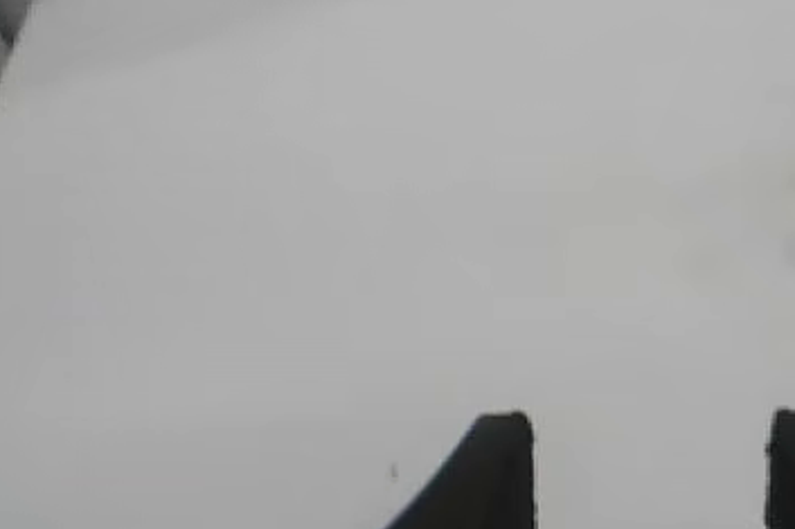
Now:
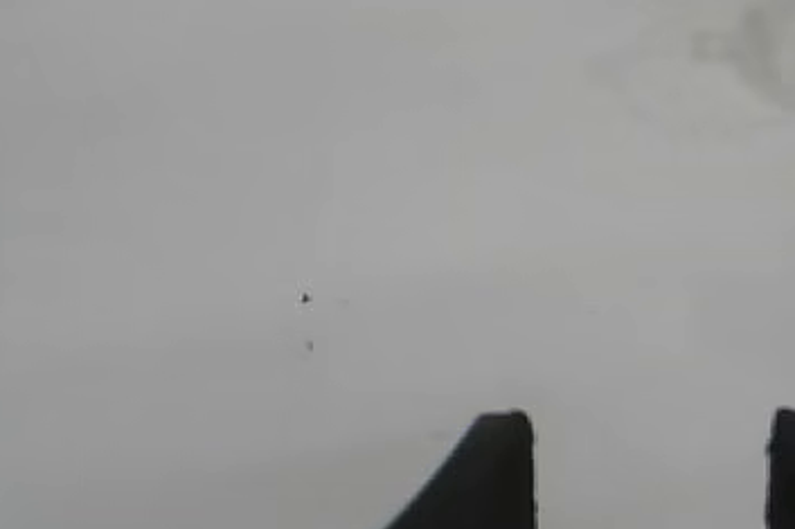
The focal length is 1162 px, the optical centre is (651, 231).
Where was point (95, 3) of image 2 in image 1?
[229, 167]
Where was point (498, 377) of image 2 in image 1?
out of view
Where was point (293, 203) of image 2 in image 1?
[394, 380]
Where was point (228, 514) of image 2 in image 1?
out of view
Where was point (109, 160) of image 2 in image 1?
[226, 322]
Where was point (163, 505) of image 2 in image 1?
out of view
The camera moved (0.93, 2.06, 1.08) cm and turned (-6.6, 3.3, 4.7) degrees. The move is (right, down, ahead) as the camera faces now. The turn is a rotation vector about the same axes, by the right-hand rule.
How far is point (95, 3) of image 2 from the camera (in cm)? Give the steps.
Same point in image 1: (229, 167)
Lens distortion: small
Without the rotation = (229, 167) rotated by (6.6, -3.3, -4.7) degrees = (137, 67)
Disparity in y = 67 - 3 = 64 px
Pixels from centre = 67 - 231 = -164 px
Depth = (focal length * move down - pixels from centre * move ahead) / disparity = (1162 * 2.06 - (-164) * 1.08) / 64 = (2393.72 - (-177.12)) / 64 = 2570.84 / 64 = 40.2 cm
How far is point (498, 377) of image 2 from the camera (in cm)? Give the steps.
Same point in image 1: out of view, so can't triangulate
Depth: about 31.6 cm
